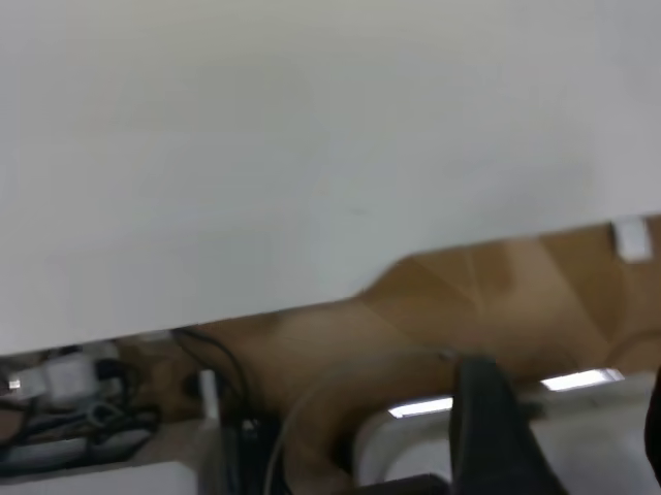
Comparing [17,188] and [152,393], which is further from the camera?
[152,393]

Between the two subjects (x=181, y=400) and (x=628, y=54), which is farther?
(x=181, y=400)

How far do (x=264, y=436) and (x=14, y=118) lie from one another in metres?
0.920

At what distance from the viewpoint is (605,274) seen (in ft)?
4.376

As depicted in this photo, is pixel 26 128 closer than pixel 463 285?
Yes

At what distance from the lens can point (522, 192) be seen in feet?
1.538

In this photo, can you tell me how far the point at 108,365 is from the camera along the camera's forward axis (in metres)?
1.150

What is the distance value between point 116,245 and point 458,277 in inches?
37.99

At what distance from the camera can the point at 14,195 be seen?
42.2 cm

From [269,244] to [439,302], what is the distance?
897mm

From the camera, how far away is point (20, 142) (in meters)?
0.425

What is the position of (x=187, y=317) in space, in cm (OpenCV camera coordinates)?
(-10.2, 4.2, 43.2)

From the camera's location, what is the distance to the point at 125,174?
433mm

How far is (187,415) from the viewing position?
3.983ft

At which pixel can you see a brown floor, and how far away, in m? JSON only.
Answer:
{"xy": [485, 298], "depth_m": 1.309}

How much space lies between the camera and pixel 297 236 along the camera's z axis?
44.6 centimetres

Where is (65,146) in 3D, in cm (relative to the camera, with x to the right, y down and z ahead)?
(-18.3, -7.3, 42.9)

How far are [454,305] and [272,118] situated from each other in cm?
91.9
